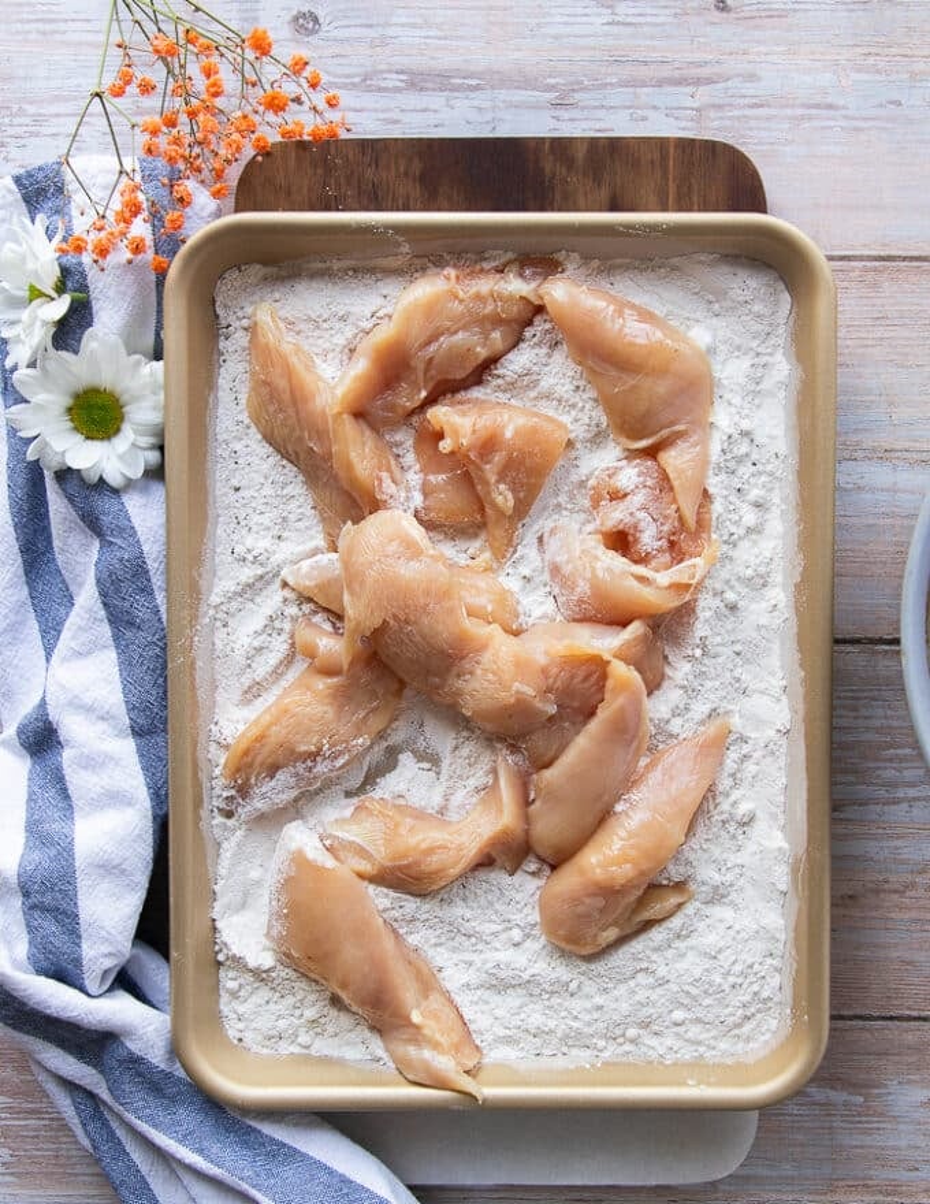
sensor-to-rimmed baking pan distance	70 centimetres
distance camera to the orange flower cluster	70 centimetres
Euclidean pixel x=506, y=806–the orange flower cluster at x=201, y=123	27 centimetres
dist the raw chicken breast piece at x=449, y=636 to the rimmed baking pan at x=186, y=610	10 centimetres
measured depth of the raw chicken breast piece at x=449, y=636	69 centimetres
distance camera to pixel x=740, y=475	71 centimetres
